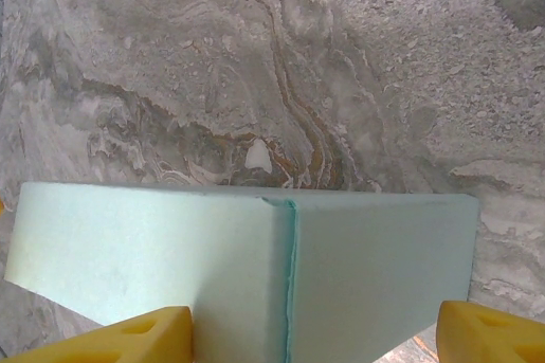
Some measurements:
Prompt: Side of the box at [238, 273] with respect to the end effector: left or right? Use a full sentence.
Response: Measured against the claw, the box at [238, 273] lies left.

